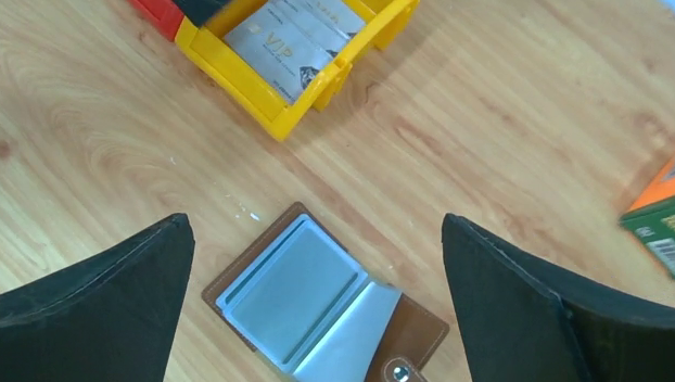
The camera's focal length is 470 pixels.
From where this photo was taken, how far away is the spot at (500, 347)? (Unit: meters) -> 0.102 meters
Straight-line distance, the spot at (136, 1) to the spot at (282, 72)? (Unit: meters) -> 0.129 meters
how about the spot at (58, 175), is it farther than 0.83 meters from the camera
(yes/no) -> no
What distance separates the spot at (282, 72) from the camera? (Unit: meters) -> 0.385 meters
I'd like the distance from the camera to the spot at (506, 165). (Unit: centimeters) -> 42.6 centimeters
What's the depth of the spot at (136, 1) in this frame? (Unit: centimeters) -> 35.9 centimeters
